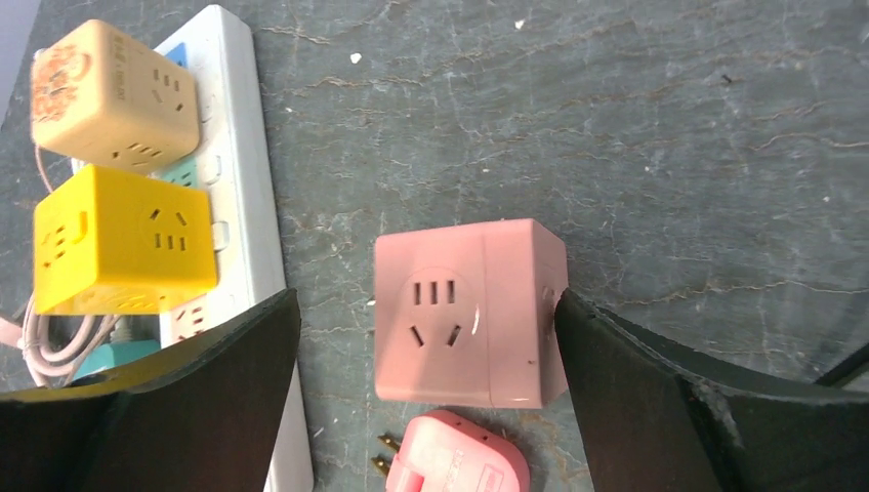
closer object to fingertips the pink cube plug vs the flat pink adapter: pink cube plug
